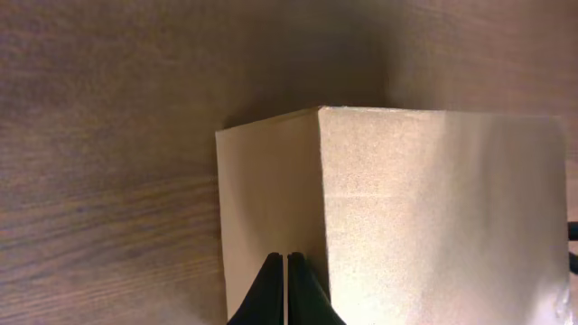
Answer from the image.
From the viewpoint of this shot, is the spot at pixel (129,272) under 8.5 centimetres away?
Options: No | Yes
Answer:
No
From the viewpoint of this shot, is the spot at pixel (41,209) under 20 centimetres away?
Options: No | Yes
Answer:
Yes
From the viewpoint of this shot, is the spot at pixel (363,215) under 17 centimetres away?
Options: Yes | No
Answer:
Yes
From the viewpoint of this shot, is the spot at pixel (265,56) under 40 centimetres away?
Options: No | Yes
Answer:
Yes
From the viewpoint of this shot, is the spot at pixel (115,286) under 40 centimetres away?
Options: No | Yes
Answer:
Yes
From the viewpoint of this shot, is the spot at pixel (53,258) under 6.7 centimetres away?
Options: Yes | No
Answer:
No
